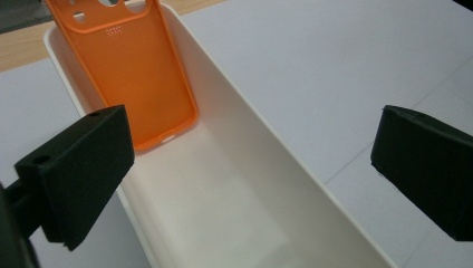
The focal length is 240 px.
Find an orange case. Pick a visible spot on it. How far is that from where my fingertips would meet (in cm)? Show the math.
Where the fingertips would meet: at (247, 123), depth ≈ 10.8 cm
Orange case: at (118, 40), depth ≈ 19.3 cm
Forward = object depth - fingertip depth = 19.3 - 10.8 = 8.5 cm
Right of the fingertips ≈ -9.9 cm
Down from the fingertips ≈ -7.0 cm
Distance = sqrt(forward^2 + right^2 + down^2) = sqrt(8.5^2 + (-9.9)^2 + (-7.0)^2) = 14.8 cm
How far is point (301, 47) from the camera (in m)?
0.34
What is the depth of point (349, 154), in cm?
26.0
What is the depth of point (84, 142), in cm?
6.5
